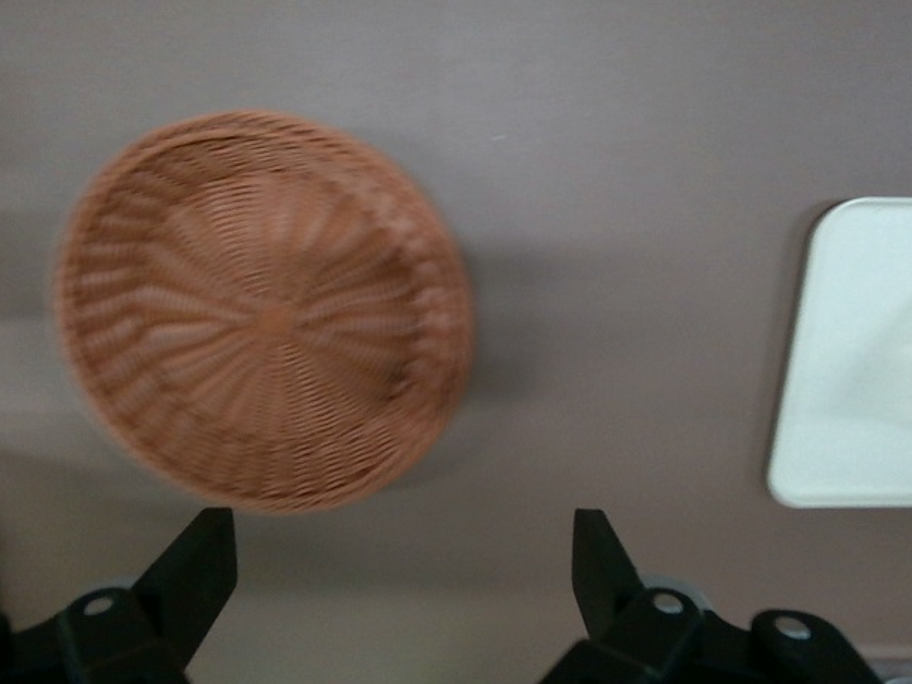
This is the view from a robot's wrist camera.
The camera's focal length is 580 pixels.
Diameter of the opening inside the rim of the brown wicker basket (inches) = 10.8
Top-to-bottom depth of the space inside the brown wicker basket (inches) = 1.8
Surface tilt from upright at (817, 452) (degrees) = 90
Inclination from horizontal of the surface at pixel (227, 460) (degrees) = 53
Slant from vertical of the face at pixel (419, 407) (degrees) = 37
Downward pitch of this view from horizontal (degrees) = 73
